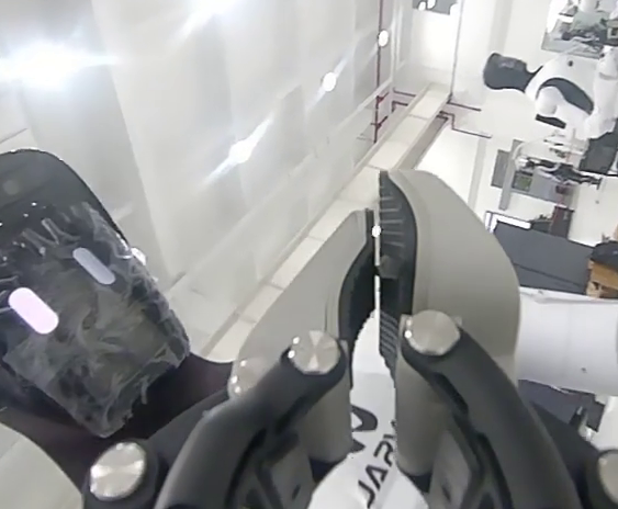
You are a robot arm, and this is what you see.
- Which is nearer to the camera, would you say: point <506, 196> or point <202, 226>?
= point <202, 226>
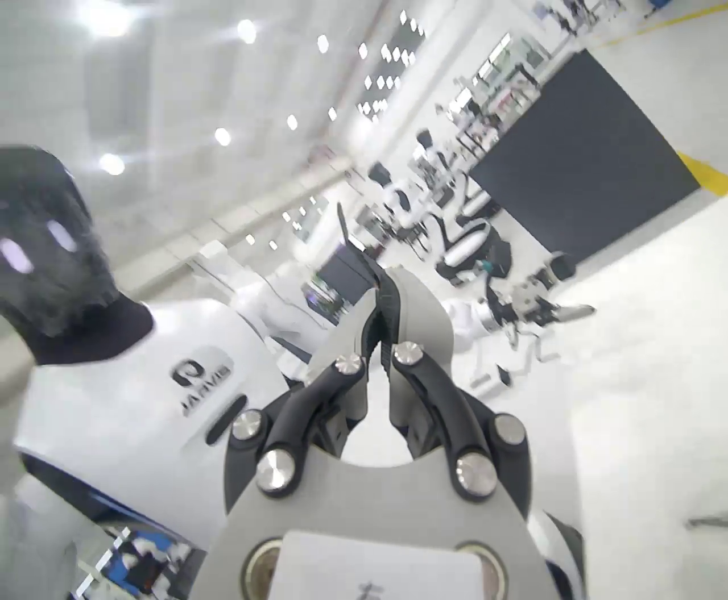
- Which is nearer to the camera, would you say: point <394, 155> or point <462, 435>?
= point <462, 435>
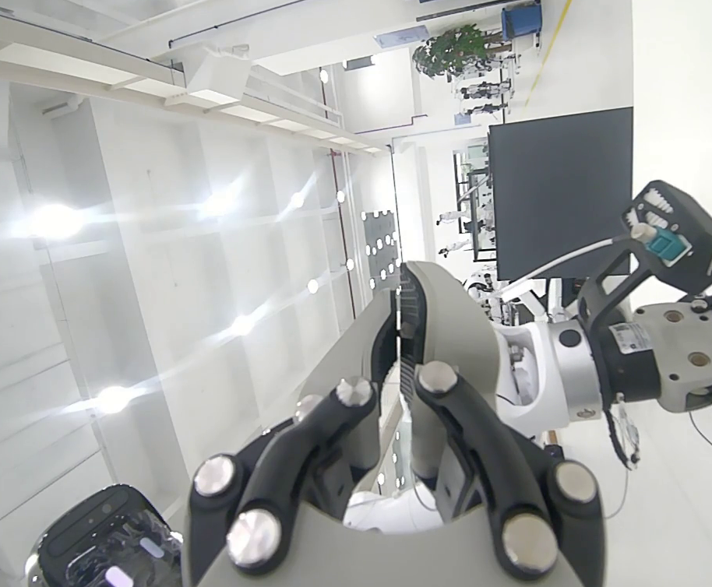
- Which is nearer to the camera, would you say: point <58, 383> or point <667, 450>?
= point <667, 450>
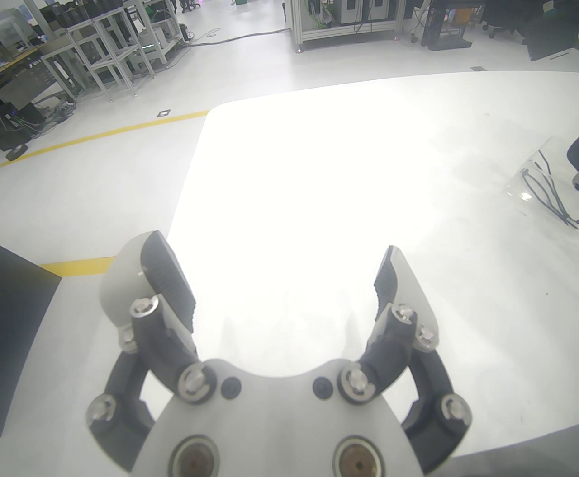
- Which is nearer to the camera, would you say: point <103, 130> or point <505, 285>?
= point <505, 285>
